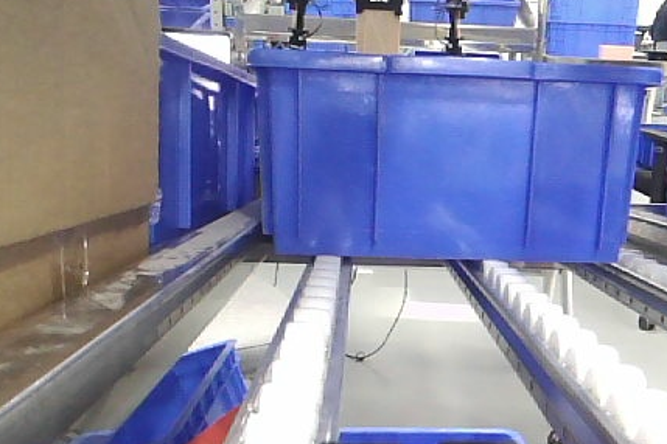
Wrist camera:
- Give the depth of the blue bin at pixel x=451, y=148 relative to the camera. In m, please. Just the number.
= 0.681
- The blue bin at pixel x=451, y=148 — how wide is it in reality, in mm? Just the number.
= 177
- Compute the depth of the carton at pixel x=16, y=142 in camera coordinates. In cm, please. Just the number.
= 33.9
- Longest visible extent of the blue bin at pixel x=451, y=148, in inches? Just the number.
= 13.2
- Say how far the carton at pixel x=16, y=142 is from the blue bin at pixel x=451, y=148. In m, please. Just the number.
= 0.405
